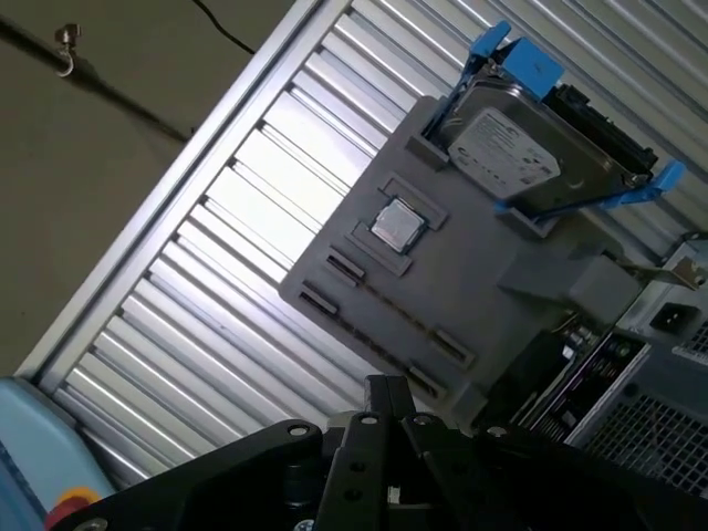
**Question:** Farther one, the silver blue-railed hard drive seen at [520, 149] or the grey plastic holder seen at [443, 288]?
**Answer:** grey plastic holder

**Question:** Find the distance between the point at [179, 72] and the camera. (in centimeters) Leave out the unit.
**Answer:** 106.7

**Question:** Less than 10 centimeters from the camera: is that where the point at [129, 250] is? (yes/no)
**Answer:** no

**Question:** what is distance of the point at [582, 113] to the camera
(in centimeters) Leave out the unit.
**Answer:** 21.0

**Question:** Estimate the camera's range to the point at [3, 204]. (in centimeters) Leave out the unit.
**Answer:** 112.1

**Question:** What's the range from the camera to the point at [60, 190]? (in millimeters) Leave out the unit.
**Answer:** 1105

